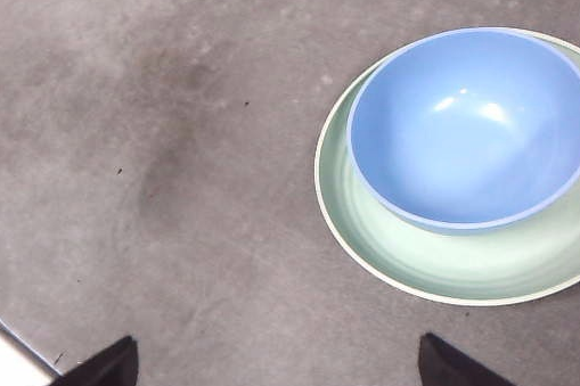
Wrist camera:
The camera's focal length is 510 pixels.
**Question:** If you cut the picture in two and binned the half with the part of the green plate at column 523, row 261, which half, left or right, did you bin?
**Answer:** right

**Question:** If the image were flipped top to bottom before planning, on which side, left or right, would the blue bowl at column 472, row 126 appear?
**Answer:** right

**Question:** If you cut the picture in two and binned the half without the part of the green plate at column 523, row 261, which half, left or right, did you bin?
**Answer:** left

